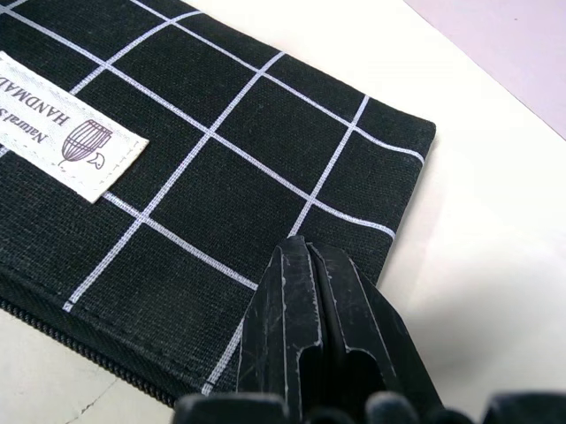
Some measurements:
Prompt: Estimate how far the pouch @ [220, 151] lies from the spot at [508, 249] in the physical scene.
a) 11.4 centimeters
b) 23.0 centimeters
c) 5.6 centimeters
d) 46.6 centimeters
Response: a)

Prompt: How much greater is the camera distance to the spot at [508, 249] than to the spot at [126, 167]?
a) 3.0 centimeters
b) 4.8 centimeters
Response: a)

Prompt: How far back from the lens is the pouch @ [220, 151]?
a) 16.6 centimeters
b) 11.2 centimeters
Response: b)

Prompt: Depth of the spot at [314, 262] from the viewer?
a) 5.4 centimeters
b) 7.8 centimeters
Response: b)

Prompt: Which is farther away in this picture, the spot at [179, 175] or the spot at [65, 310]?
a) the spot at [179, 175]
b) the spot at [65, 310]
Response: a)

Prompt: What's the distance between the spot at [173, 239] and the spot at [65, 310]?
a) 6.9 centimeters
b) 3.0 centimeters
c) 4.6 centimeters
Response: b)

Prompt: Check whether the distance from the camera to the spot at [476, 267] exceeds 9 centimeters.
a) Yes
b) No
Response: a)

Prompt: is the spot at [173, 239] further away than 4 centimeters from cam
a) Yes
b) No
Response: a)

